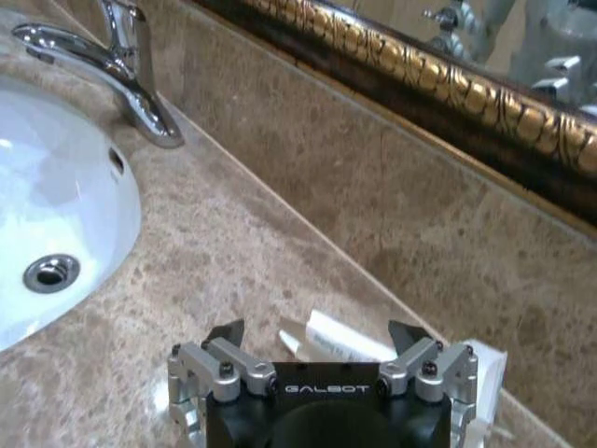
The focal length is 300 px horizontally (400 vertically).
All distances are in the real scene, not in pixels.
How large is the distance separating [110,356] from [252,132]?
0.882 ft

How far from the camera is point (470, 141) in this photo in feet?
0.821

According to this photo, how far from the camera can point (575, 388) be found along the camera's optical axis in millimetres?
243

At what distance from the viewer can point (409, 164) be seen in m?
0.289

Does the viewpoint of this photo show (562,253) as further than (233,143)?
No

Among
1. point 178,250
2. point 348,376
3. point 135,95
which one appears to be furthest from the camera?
point 135,95

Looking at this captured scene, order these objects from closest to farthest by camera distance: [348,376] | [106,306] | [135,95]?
[348,376], [106,306], [135,95]

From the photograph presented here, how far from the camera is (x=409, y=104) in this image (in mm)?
275

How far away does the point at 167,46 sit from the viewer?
48.6 cm

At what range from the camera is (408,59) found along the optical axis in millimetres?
260

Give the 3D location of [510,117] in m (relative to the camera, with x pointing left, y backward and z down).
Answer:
(-0.156, -0.223, -0.063)

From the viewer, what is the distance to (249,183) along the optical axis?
1.328 feet

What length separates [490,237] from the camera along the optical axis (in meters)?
0.259

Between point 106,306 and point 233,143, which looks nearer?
point 106,306

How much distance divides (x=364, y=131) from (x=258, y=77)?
155 millimetres

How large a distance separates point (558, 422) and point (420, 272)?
0.141 metres

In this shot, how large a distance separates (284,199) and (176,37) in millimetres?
269

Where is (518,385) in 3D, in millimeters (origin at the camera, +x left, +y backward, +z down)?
(-193, -268, 104)

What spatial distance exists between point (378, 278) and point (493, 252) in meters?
0.113

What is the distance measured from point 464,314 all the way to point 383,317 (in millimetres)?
74

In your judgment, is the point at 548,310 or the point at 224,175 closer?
the point at 548,310

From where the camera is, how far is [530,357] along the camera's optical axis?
0.844 ft

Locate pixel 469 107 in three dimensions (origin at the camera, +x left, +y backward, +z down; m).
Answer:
(-0.134, -0.239, -0.073)
